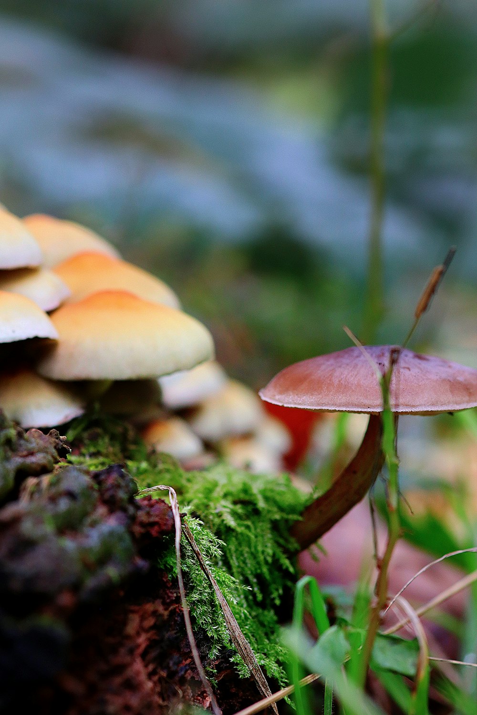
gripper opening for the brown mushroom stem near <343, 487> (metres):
0.007
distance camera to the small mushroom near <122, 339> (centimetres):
16.9
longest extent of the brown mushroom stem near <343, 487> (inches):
1.4
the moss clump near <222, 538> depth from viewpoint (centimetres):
16.2
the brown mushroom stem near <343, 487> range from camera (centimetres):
16.2
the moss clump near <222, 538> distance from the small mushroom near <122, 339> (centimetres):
5.4
